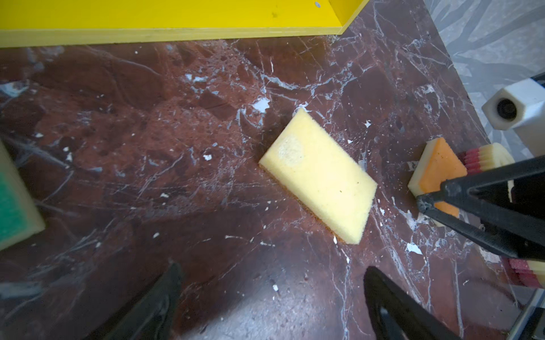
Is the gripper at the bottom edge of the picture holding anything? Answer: No, its two dark fingers are open with nothing between them.
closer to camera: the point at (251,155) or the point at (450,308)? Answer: It's the point at (251,155).
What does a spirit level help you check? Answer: Whether a surface is level or upright
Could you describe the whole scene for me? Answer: A pale sponge-like block lies on a dark reddish-brown marbled surface, with a green block at the left edge and an orange one to the right. A bright yellow object, perhaps a tray or box, runs along the top. Dark gripper fingers reach in from the bottom, and a black and white mechanical part is at the right.
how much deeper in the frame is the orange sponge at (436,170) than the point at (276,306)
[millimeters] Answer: About 115 millimeters.
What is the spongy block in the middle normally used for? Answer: Cleaning or wiping surfaces
